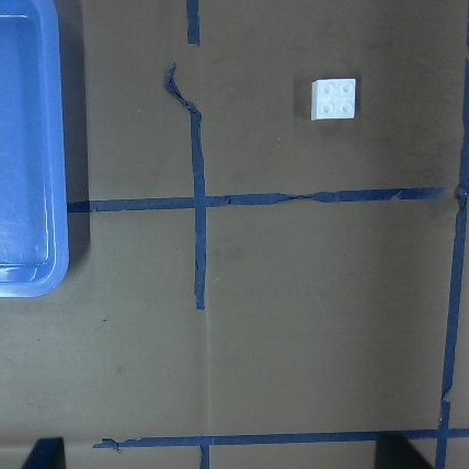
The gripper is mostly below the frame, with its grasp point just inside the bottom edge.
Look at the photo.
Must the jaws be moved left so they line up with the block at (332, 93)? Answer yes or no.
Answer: no
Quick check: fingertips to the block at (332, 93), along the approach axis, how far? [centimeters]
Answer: around 27.8 cm
